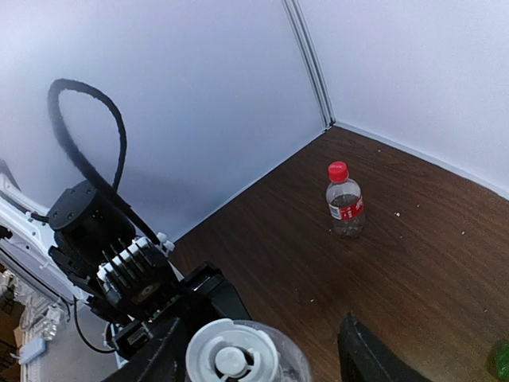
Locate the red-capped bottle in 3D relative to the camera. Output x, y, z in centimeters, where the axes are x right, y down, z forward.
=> (13.9, 1.0, 42.5)
